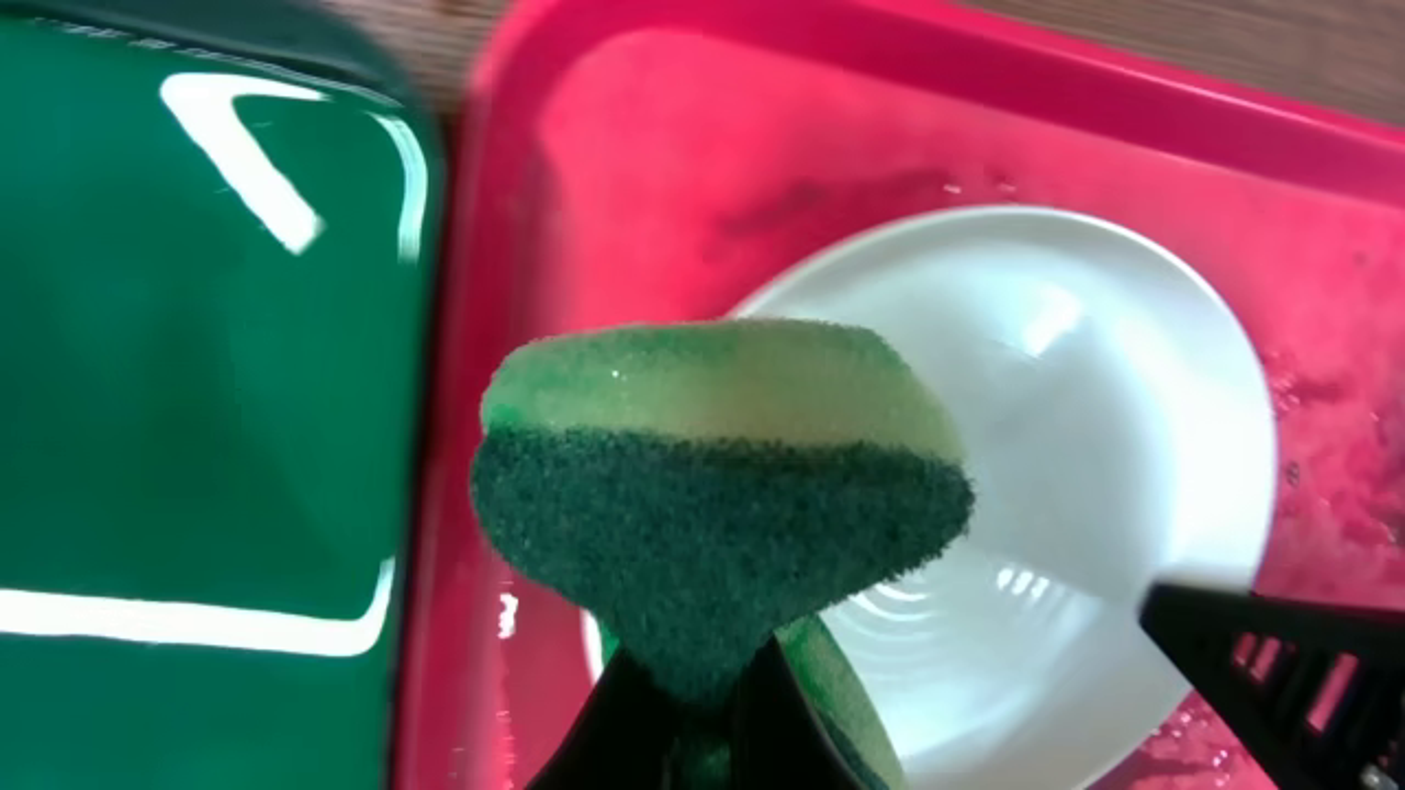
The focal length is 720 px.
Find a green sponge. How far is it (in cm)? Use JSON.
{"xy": [718, 479], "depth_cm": 6.9}
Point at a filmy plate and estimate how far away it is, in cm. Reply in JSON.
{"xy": [1076, 343], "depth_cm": 19.3}
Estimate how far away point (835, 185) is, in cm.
17.5
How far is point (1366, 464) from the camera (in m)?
0.228
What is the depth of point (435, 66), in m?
0.155
